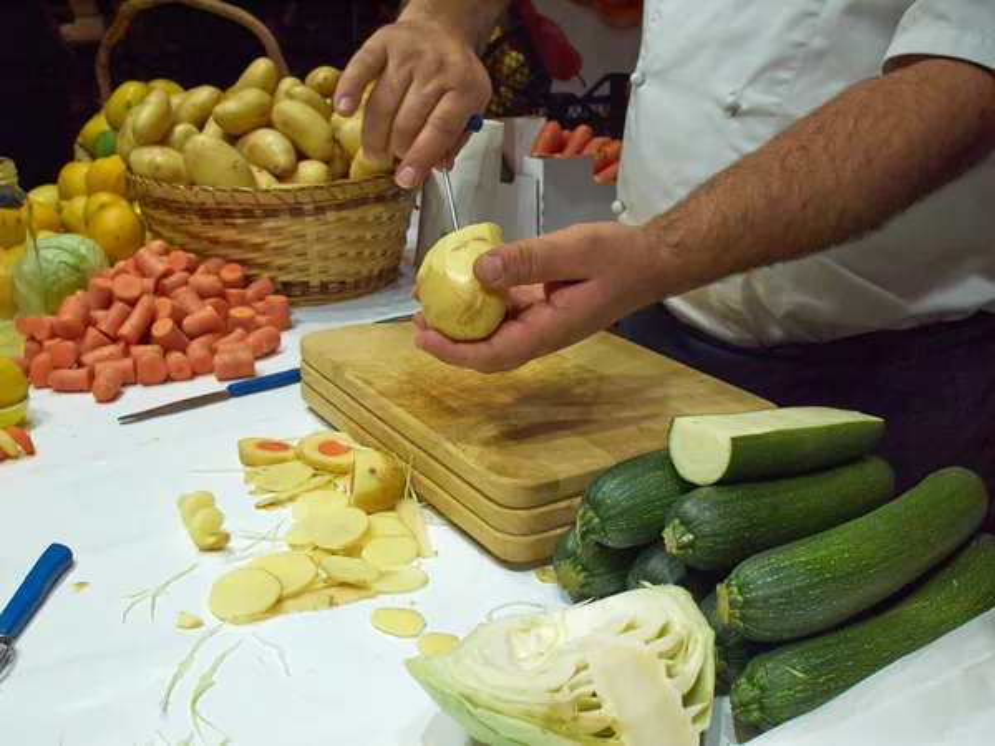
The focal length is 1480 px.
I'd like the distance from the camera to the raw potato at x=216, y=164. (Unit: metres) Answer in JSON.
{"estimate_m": 1.634}
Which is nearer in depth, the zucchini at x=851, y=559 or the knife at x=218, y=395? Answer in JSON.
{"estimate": "zucchini"}
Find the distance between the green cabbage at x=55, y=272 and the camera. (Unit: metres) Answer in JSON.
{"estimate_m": 1.632}
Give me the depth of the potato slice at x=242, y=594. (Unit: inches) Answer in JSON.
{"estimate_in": 44.4}
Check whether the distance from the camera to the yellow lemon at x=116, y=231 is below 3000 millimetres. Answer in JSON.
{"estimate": true}
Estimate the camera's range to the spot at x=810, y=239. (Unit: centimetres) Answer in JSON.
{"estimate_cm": 120.7}
